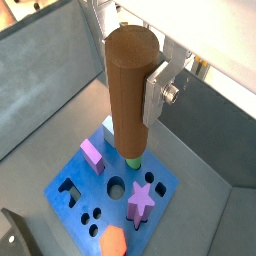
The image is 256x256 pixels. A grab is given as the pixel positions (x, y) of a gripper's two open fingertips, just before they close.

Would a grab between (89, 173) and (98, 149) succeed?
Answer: Yes

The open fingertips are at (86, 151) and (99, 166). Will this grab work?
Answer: No

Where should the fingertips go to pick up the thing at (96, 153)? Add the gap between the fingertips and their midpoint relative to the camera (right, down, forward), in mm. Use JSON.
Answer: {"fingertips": [[86, 167], [99, 151]], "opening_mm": 43, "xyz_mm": [-76, 56, 371]}

